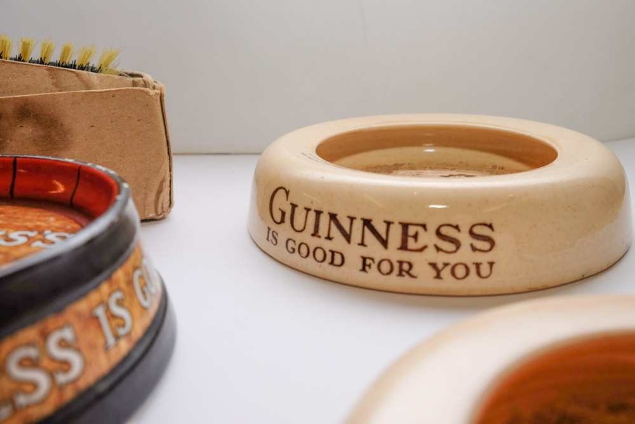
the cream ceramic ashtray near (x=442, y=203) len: 14.3 cm
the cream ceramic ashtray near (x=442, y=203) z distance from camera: 30.8 cm
